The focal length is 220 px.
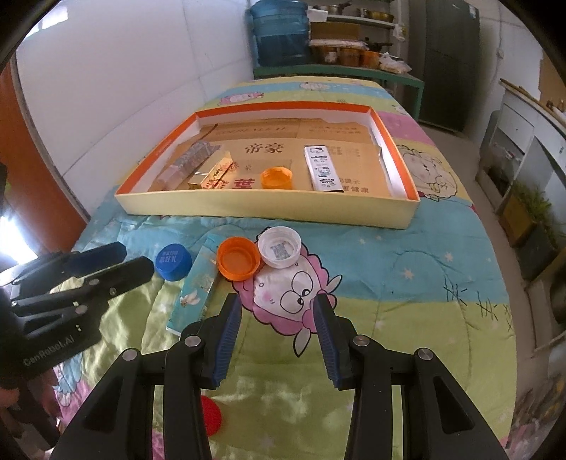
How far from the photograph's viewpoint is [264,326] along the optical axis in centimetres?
13.1

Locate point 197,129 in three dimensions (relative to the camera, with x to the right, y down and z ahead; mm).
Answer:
(-145, -199, 329)

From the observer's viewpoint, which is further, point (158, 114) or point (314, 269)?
point (158, 114)

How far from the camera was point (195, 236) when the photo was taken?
18.0cm

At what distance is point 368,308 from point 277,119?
311 mm

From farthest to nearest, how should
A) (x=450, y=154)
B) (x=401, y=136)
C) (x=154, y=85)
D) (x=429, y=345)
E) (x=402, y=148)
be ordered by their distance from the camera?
1. (x=450, y=154)
2. (x=154, y=85)
3. (x=401, y=136)
4. (x=402, y=148)
5. (x=429, y=345)

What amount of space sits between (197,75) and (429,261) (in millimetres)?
632

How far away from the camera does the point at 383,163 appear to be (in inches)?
8.66

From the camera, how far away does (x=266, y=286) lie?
0.484 ft

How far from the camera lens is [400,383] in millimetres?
62

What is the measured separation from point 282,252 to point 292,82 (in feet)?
1.98

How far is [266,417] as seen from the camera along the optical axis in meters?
0.10

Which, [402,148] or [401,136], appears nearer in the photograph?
[402,148]

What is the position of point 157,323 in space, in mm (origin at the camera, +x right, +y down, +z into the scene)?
(-90, 60, 136)

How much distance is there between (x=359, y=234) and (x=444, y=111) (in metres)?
2.18

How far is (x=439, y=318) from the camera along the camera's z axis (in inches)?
4.59

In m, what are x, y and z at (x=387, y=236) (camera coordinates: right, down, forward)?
(0.088, -0.004, 0.163)

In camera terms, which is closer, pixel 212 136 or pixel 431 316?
pixel 431 316

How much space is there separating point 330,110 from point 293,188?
7.34 inches

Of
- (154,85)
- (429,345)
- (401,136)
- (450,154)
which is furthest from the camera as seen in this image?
(450,154)

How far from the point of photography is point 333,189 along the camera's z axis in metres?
0.18

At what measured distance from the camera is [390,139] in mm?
200

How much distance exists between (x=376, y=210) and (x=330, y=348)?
0.375 feet
